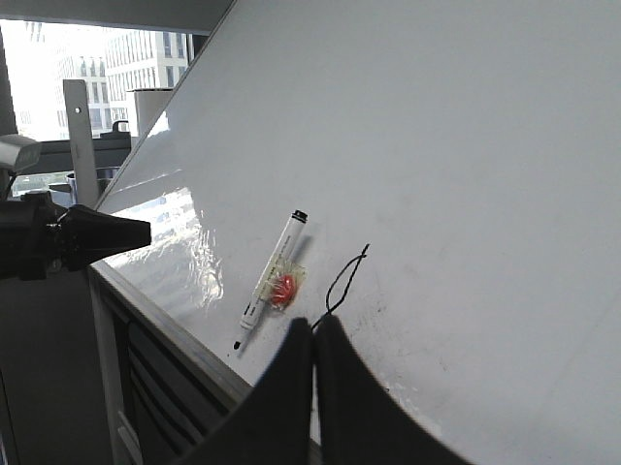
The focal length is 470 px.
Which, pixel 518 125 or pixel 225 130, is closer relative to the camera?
pixel 518 125

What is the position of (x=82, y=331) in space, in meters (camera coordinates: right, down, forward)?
(-0.485, 0.229, 1.003)

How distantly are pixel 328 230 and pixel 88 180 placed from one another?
66.7 cm

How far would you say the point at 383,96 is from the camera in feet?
1.55

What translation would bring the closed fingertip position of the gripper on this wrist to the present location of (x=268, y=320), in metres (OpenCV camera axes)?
(-0.043, 0.058, 0.317)

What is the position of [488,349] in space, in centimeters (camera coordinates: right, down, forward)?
(10.5, 7.7, 28.9)

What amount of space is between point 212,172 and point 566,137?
1.499ft

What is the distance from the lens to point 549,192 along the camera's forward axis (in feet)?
1.02

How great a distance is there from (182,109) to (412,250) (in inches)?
24.40

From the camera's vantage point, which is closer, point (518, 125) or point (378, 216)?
point (518, 125)

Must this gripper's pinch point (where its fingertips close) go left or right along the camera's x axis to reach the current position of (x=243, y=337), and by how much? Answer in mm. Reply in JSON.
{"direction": "left", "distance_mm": 67}

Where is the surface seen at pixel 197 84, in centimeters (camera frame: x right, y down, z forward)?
(-21.0, -24.8, 85.9)

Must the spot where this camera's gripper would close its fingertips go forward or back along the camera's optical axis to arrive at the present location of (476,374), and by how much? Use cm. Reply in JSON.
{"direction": "forward", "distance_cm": 16.9}

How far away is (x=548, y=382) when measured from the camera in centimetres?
25.9

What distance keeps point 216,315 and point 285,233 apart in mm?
126

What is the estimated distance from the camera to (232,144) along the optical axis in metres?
0.65

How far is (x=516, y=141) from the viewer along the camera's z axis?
34.4 cm

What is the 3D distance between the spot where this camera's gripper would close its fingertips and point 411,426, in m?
0.05

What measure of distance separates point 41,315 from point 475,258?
0.92 metres

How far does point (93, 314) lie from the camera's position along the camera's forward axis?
3.305ft

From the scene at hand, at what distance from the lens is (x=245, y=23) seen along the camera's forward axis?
844 mm

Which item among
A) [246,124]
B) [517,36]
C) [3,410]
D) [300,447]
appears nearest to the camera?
[300,447]

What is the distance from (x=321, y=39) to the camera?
0.61 meters

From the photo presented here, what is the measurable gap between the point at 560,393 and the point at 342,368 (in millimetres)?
218

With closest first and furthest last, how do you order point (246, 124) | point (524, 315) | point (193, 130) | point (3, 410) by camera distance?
point (524, 315), point (246, 124), point (193, 130), point (3, 410)

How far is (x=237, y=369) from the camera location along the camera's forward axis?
43.0 cm

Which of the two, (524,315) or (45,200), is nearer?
(524,315)
